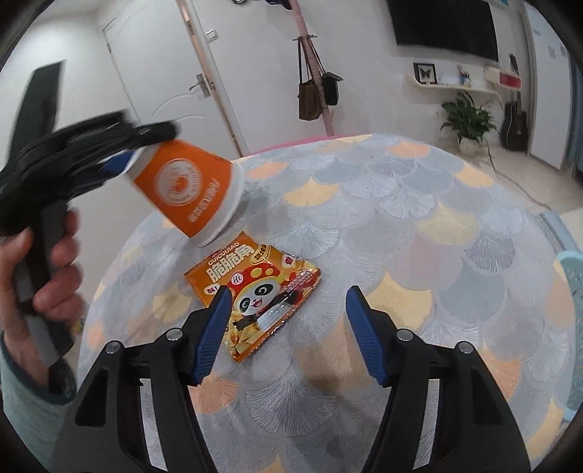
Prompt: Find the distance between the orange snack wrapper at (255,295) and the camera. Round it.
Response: about 17 cm

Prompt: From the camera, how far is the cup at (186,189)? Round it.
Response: about 18 cm

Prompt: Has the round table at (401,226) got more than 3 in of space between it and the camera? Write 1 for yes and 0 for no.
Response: 1

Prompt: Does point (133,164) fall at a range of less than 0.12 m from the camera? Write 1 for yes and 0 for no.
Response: 0

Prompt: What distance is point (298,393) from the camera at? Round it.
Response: about 12 cm

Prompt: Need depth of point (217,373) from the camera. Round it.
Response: about 14 cm

